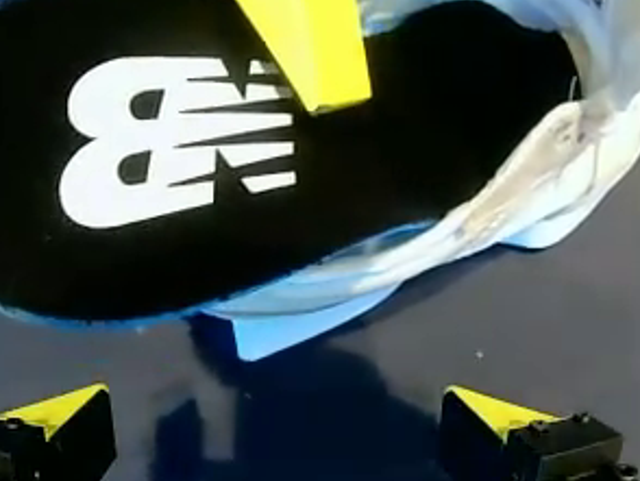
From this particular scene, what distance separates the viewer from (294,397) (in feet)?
0.641

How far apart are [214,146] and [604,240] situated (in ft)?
0.744

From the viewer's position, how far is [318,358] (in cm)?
20.0

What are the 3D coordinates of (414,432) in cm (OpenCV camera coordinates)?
(4.4, 8.7, 19.3)

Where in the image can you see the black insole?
[140, 162]

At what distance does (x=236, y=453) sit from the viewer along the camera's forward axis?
0.188 meters

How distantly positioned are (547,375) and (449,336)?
0.188ft

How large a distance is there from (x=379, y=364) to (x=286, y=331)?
4.5cm

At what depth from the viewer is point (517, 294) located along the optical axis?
0.686 feet

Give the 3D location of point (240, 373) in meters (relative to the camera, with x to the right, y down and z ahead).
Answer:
(-0.035, 0.060, 0.197)

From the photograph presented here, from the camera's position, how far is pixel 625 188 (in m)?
0.225

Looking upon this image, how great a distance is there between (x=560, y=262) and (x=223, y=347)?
6.77 inches

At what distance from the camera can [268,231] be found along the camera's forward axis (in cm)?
7.3

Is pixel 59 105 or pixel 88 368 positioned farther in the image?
pixel 88 368

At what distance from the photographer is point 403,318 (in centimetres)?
20.5

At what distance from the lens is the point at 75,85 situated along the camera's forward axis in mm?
59

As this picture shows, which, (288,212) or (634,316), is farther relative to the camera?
(634,316)

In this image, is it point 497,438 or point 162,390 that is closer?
point 497,438
